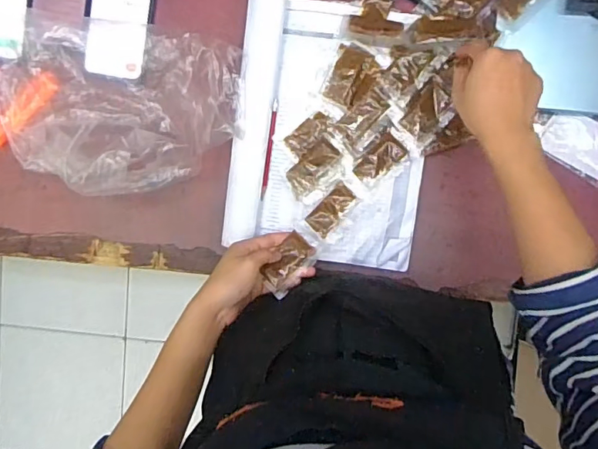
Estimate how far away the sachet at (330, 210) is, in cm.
56.8
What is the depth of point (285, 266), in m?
0.543
